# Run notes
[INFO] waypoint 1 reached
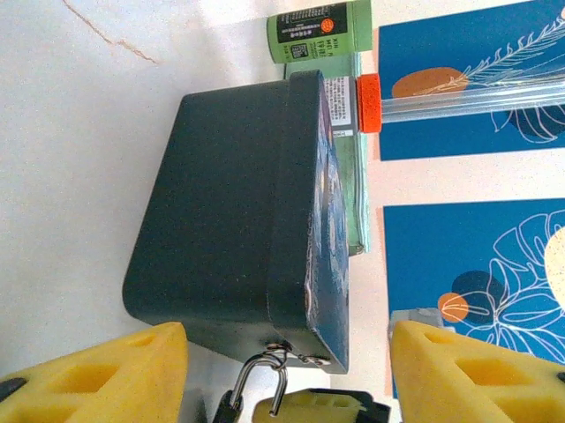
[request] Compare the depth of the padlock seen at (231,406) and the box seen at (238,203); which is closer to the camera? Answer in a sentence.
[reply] That's the box.
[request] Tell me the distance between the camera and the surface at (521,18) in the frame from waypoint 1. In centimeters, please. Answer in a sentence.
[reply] It's roughly 56.4 centimetres from the lens.
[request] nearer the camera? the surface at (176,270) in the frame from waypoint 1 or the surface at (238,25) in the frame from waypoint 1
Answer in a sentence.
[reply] It's the surface at (176,270) in the frame from waypoint 1.
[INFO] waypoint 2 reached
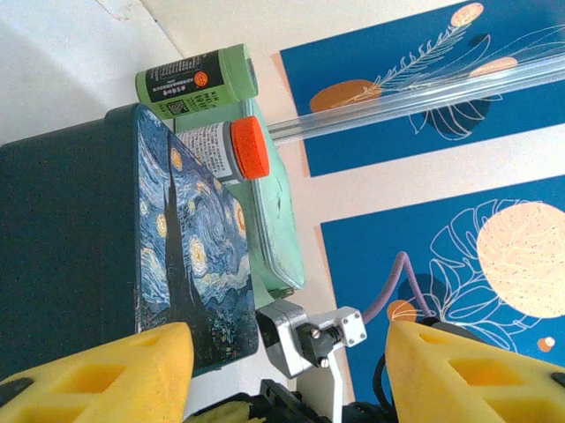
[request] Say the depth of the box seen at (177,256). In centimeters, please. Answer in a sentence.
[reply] The box seen at (177,256) sits about 16.9 centimetres away.
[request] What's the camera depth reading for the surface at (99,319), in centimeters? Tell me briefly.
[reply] Depth: 13.6 centimetres.
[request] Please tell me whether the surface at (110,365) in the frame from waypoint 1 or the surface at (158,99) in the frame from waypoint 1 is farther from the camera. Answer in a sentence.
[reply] The more distant is the surface at (158,99) in the frame from waypoint 1.
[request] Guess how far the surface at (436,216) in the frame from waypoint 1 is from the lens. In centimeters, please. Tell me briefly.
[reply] Estimated at 77.6 centimetres.
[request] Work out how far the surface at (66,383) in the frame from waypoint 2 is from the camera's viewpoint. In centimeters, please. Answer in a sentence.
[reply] The camera is 6.5 centimetres from the surface at (66,383) in the frame from waypoint 2.
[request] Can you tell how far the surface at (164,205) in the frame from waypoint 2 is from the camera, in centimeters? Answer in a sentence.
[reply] The depth is 16.5 centimetres.
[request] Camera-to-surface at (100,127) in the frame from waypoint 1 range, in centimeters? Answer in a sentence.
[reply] I'd say 12.7 centimetres.
